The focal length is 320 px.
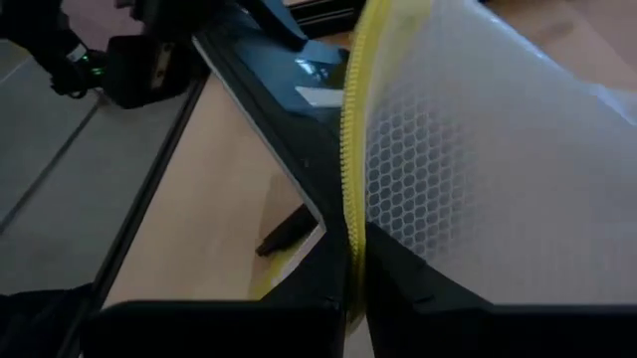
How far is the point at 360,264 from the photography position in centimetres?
9.1

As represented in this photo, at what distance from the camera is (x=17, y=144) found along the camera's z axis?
2.340 m

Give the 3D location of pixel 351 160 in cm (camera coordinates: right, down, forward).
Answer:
(1.0, -0.6, 9.3)

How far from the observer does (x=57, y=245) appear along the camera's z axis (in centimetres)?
156.8

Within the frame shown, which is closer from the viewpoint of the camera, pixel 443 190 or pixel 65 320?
pixel 443 190

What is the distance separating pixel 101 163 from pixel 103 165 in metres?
0.036

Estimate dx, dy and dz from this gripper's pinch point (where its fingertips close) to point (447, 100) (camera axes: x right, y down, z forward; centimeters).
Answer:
(3.5, -4.6, 0.4)

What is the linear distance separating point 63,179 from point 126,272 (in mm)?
2157

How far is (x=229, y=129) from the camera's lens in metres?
0.343

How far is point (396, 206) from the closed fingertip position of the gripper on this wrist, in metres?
0.019

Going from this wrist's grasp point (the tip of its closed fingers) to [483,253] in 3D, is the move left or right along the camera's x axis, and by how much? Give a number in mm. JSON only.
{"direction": "right", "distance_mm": 48}

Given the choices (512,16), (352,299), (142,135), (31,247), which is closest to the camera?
(352,299)

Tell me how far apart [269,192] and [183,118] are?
17.9 centimetres

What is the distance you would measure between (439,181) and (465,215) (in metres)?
0.015

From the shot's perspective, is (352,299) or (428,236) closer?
(352,299)

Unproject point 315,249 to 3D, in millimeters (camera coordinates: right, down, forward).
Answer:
(-1, 18, 83)

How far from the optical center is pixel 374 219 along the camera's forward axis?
110 mm

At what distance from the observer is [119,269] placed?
26.2 centimetres

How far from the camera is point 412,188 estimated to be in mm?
110

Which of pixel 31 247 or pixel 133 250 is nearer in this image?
pixel 133 250

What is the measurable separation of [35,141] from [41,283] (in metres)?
1.390

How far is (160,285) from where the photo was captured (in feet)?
0.793

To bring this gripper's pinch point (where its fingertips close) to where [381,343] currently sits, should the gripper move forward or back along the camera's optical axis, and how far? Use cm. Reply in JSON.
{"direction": "back", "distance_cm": 3.4}

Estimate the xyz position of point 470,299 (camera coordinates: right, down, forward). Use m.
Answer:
(0.028, 0.022, 0.059)

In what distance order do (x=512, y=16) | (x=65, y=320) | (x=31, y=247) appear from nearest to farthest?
1. (x=65, y=320)
2. (x=512, y=16)
3. (x=31, y=247)

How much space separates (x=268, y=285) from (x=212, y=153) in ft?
0.532

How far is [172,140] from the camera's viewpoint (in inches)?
14.08
